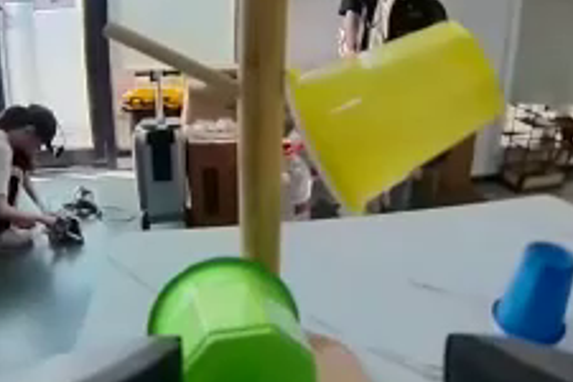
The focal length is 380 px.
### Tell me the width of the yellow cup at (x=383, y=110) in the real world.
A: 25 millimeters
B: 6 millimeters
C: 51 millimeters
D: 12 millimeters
C

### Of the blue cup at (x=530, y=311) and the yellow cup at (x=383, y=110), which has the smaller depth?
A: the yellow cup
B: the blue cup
A

